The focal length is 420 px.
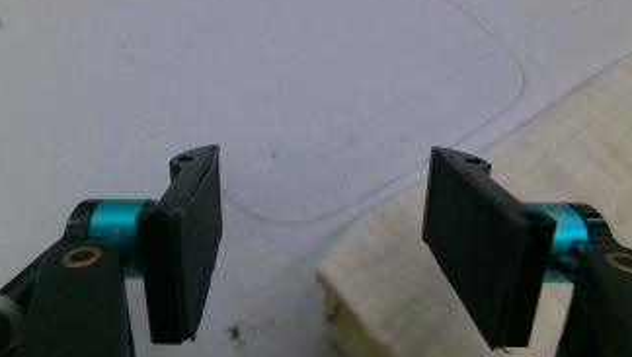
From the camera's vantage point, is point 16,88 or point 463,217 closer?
point 463,217

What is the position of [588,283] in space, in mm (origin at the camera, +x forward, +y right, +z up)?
(67, 40, -16)

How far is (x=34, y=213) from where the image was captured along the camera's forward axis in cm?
12.3

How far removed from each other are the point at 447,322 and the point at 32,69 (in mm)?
164

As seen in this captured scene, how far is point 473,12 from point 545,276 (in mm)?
164

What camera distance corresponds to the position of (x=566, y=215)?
0.08 metres

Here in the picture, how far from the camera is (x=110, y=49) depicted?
0.528ft

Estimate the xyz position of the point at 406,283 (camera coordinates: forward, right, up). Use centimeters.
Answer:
(10.0, 2.0, -2.4)

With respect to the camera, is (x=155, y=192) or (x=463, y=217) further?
(x=155, y=192)

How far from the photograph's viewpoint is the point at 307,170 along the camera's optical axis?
146mm

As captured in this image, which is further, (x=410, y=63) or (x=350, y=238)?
(x=410, y=63)

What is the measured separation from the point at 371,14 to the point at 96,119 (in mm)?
127

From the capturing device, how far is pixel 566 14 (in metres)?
0.22

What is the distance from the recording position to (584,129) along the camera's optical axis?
176 mm

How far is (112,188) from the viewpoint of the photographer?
0.13 meters

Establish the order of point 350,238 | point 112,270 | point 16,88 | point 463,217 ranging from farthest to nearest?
point 16,88
point 350,238
point 463,217
point 112,270

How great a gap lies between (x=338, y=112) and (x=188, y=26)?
0.246ft

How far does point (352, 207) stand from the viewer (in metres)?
0.14

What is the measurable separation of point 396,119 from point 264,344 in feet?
0.31

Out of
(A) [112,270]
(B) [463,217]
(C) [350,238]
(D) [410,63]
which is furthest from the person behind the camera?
(D) [410,63]

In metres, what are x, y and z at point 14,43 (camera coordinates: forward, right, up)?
(0.155, -0.119, 0.053)

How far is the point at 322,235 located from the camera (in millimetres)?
135

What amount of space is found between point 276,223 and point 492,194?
7.2 cm
